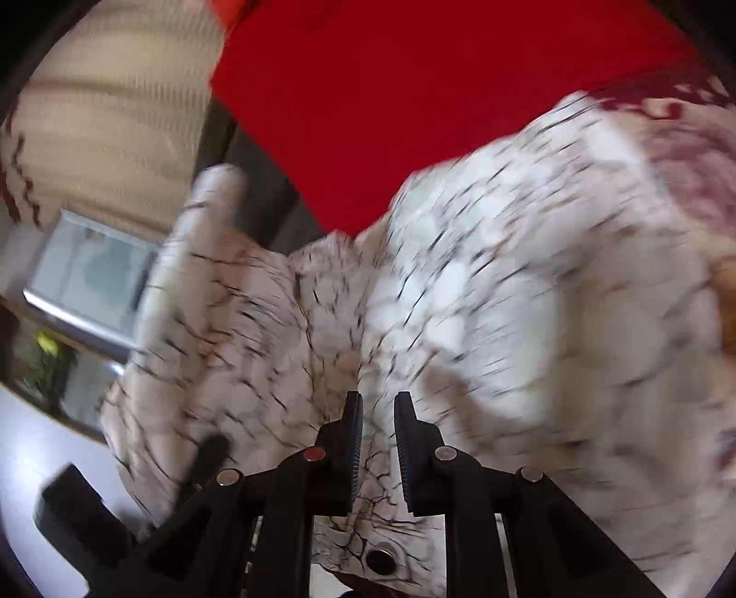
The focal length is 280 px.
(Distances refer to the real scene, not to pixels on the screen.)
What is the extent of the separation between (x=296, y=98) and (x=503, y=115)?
0.261 metres

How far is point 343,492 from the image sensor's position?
68mm

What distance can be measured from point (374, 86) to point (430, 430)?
332 mm

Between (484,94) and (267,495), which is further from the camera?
(484,94)

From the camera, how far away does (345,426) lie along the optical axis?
0.098 metres

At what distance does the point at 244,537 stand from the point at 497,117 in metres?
0.331

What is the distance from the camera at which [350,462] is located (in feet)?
0.259

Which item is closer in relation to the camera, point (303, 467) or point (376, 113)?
point (303, 467)

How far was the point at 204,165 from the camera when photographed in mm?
519

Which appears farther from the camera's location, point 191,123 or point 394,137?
point 191,123

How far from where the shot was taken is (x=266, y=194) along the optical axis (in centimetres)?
47.5

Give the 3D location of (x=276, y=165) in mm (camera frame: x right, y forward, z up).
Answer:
(-163, 410, 270)

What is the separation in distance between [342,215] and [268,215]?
0.239m

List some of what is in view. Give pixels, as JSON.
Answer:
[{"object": "dark snap", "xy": [379, 560]}]

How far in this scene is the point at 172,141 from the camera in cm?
55.8

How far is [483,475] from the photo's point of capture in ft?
0.211

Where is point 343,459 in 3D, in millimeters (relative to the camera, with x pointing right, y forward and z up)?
(-9, 80, -42)

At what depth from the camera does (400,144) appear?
0.878ft
